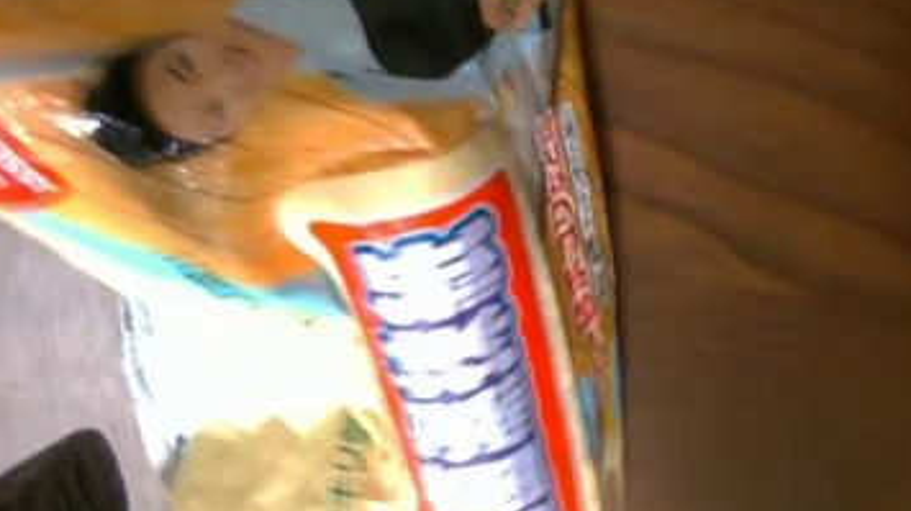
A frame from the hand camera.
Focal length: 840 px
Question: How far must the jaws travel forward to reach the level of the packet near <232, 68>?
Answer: 4.1 cm.

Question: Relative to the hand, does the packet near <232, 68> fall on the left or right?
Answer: Left.

